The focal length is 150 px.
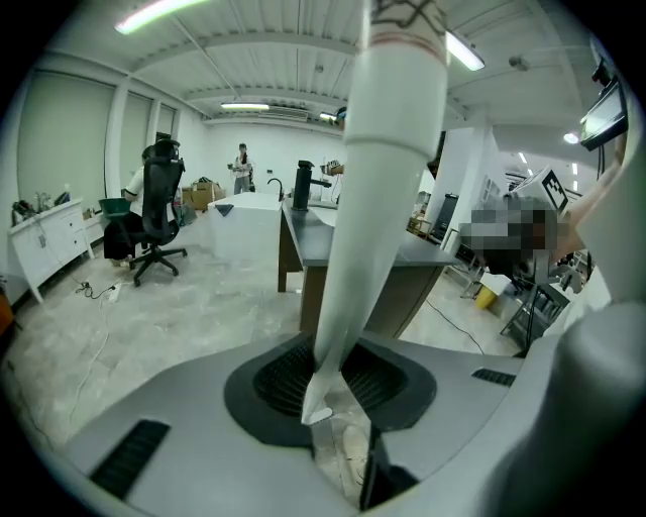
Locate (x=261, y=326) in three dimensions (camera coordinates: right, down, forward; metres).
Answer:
(-0.402, 0.445, 0.901)

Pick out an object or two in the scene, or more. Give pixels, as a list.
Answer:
- broom (380, 202)

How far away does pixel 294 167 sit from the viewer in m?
4.33

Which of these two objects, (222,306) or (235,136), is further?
(235,136)

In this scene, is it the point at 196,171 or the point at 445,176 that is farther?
the point at 196,171

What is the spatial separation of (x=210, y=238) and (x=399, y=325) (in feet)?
7.62

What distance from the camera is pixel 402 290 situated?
0.42 meters

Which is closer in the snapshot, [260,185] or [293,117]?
[293,117]

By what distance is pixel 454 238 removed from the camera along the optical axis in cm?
195.0

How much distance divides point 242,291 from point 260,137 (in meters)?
4.83

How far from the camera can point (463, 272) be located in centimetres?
189.0

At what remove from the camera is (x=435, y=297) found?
60.29 inches

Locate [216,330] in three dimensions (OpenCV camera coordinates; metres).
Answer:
(-0.670, 0.454, 0.785)

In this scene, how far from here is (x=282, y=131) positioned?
3.76 m

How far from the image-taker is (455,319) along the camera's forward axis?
48.00 inches

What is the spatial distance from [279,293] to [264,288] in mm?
136

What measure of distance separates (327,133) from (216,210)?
14.919 feet

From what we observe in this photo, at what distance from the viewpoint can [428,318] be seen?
3.957ft
